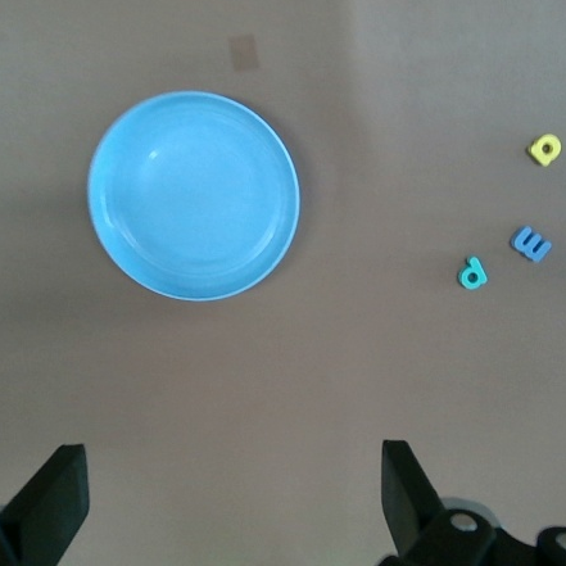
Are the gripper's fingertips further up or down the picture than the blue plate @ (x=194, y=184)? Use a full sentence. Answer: The gripper's fingertips are further down in the picture.
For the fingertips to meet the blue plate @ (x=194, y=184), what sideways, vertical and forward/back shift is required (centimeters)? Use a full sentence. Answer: The displacement from the fingertips to the blue plate in the end-effector frame is 6.2 cm left, 11.1 cm up and 33.1 cm forward.
